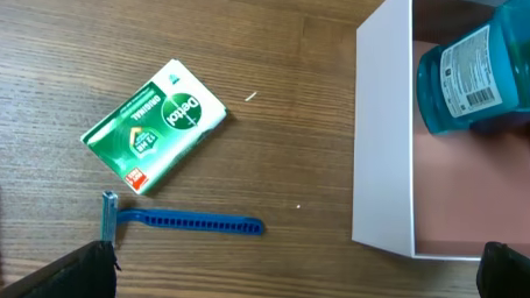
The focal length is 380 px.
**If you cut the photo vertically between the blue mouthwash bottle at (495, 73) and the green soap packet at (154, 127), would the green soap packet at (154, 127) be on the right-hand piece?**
No.

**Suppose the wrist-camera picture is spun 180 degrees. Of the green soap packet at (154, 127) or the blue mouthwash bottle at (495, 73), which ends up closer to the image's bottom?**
The blue mouthwash bottle.

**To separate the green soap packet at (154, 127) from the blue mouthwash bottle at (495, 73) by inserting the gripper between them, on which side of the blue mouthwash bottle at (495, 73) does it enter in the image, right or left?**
Left.

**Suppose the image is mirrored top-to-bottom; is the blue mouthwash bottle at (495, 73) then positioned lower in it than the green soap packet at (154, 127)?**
Yes.

